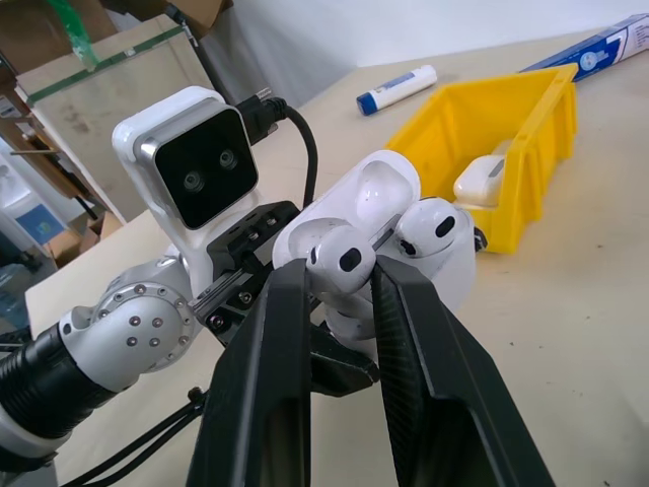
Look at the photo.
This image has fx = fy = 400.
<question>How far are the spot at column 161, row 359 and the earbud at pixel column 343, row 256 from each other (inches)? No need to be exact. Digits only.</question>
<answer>8</answer>
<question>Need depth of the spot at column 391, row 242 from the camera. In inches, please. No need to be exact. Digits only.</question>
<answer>5</answer>
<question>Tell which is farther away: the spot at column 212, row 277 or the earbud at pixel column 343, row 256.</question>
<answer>spot at column 212, row 277</answer>
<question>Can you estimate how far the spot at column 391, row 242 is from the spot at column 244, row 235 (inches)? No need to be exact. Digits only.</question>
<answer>3</answer>
